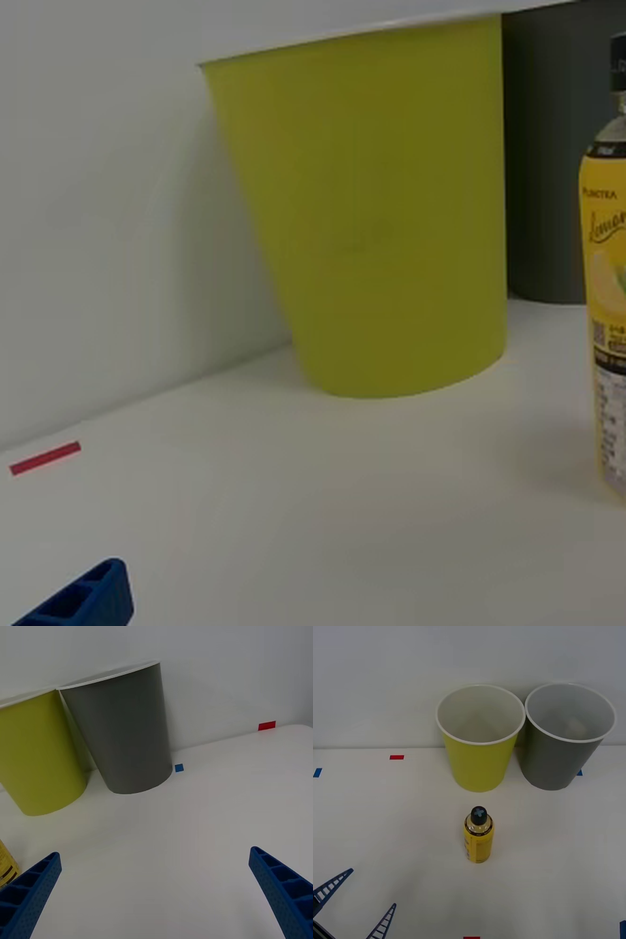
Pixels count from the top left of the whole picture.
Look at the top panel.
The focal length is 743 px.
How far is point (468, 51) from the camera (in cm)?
42.9
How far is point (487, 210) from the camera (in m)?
0.491
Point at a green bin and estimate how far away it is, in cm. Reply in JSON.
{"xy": [375, 210], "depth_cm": 44.8}
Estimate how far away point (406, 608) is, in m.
0.313
